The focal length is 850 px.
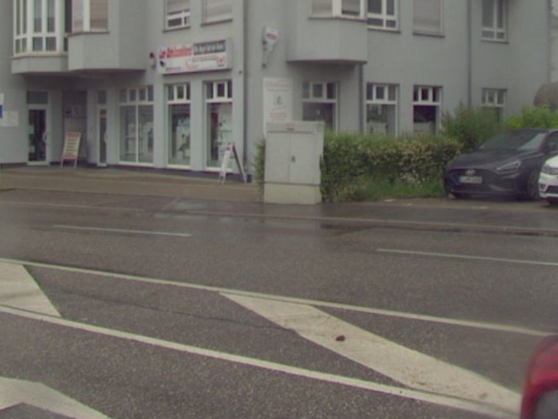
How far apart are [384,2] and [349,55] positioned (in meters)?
3.58

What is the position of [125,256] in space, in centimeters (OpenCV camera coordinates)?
(-185, 55, 1022)

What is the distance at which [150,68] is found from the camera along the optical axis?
83.1 ft

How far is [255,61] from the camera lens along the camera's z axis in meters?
21.7

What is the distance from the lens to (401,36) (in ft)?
82.9

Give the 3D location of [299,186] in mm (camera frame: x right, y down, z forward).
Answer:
(386, -432, 16396)

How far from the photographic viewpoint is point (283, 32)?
2228cm

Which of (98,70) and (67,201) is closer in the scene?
(67,201)

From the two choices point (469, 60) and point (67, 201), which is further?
point (469, 60)

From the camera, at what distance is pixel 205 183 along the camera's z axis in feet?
75.4

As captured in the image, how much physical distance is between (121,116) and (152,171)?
281 cm

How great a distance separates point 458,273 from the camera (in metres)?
8.80

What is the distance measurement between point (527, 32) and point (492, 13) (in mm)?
1822

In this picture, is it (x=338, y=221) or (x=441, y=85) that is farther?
(x=441, y=85)

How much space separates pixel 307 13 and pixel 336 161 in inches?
257

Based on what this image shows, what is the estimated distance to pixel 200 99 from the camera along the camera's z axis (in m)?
23.6

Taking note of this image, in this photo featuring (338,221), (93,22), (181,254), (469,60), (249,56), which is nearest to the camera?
(181,254)

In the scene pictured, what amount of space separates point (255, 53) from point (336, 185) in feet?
20.4

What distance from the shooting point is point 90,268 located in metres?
9.46

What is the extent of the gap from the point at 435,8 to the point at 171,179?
967cm

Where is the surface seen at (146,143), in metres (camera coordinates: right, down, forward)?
(-4.18, -2.03, 26.67)

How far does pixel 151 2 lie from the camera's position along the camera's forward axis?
25.3m

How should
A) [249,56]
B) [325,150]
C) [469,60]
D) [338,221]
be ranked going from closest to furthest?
[338,221], [325,150], [249,56], [469,60]
